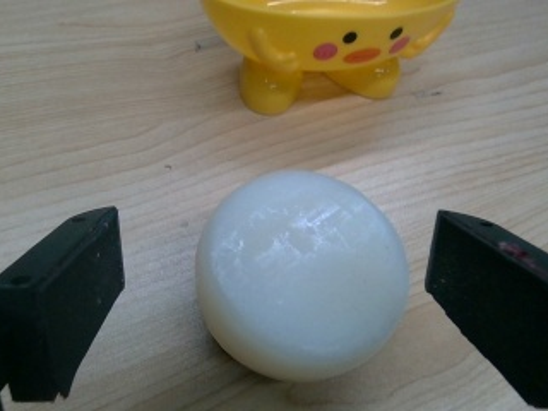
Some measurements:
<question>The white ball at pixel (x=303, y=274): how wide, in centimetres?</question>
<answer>6.4 centimetres.</answer>
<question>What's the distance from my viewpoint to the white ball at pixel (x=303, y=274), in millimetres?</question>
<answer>105 millimetres.</answer>
